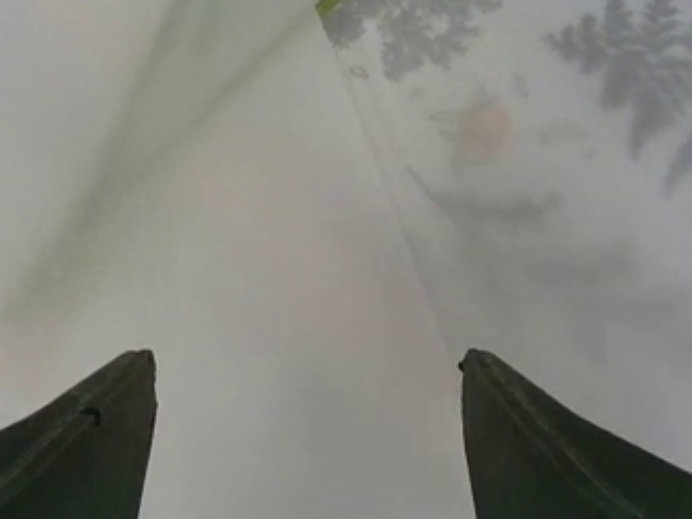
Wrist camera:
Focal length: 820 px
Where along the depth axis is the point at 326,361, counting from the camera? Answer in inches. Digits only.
9.8

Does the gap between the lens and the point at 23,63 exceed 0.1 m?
yep

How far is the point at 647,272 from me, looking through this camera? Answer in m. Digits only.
0.221

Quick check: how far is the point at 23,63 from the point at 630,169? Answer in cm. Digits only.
19.8

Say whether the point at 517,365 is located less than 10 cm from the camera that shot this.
nope

